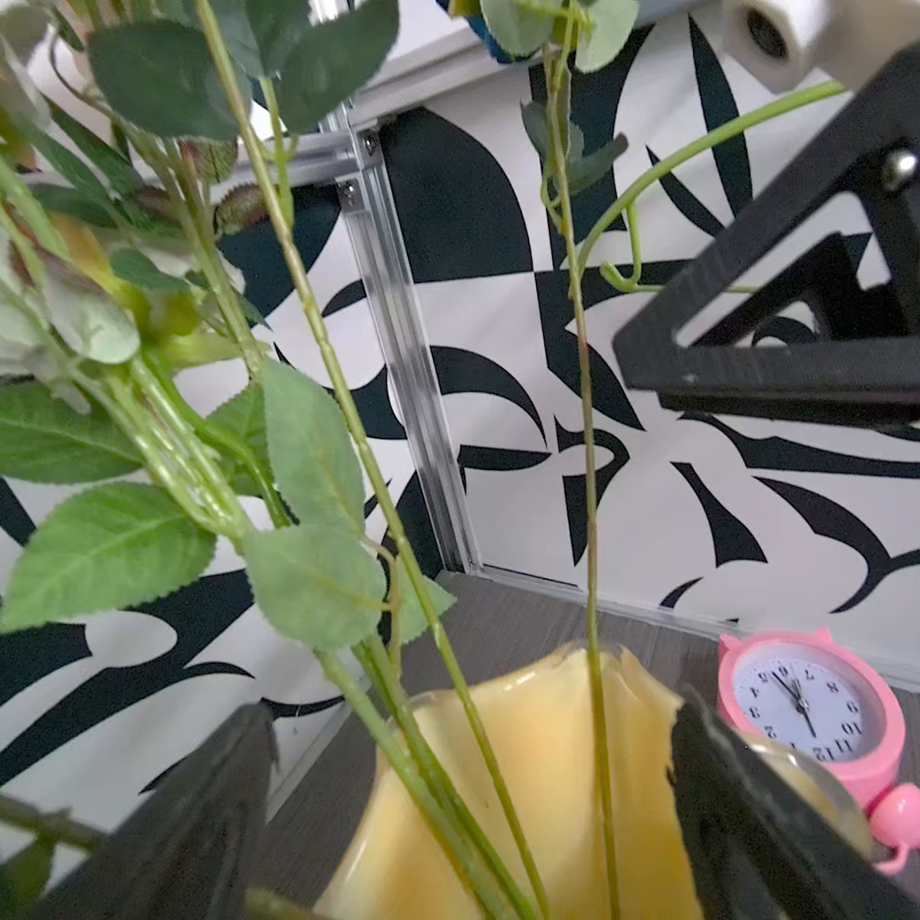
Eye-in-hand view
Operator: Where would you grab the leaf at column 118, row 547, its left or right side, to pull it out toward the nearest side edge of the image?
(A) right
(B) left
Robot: B
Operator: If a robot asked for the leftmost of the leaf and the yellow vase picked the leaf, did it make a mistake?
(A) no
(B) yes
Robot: A
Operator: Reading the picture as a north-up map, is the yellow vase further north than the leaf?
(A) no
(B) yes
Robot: A
